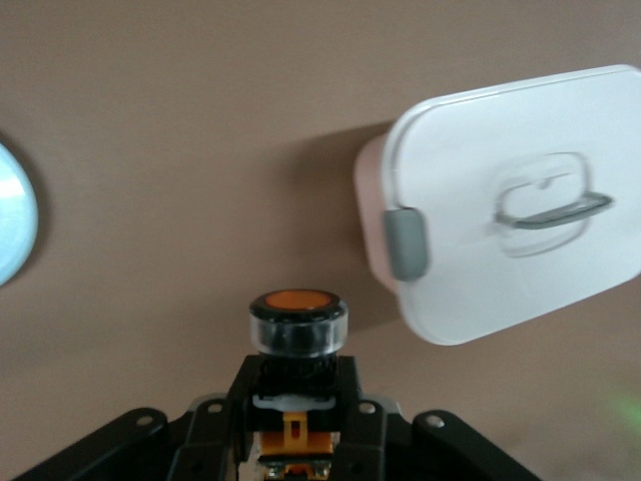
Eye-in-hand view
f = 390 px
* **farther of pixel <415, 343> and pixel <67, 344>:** Pixel <415, 343>
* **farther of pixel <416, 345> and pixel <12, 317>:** Pixel <416, 345>
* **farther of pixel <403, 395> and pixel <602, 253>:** Pixel <403, 395>
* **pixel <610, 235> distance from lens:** 417mm
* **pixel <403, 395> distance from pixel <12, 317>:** 490mm
